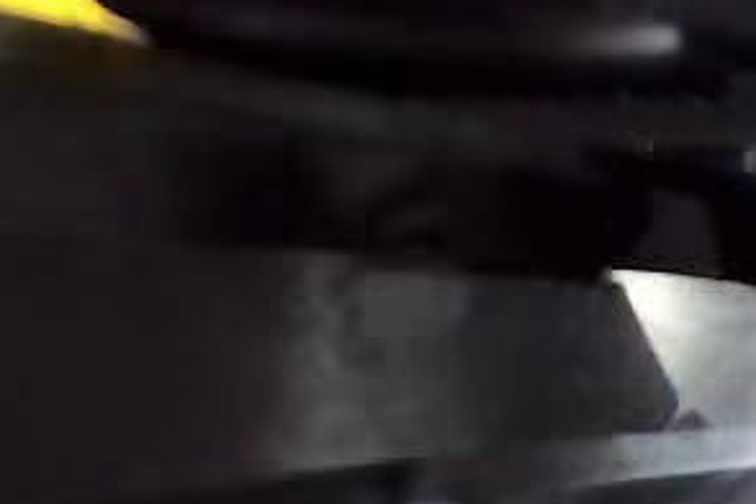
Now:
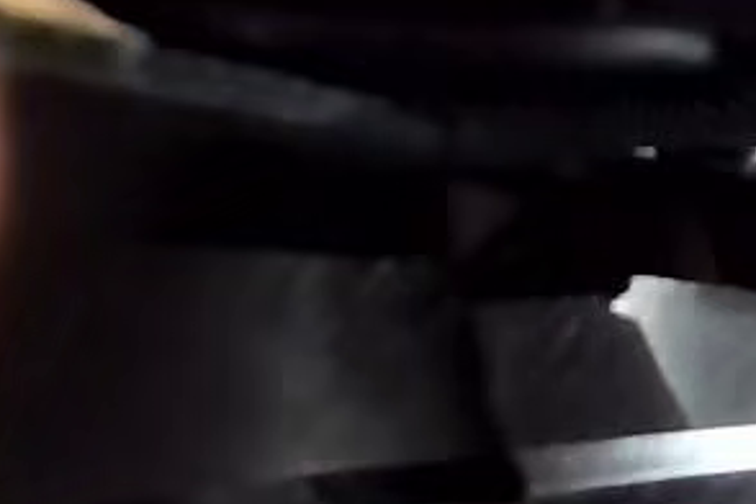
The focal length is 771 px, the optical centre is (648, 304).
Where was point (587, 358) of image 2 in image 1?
moved
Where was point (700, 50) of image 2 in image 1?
on the gripper
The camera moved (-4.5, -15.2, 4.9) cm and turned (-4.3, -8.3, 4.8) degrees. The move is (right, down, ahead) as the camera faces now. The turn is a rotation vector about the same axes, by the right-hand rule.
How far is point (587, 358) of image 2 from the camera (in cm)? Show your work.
Match in image 1: it moved, so can't triangulate
Estimated depth ≈ 13.3 cm
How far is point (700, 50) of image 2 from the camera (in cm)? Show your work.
Match in image 1: it moves with the camera, so can't triangulate
Estimated depth ≈ 6.5 cm
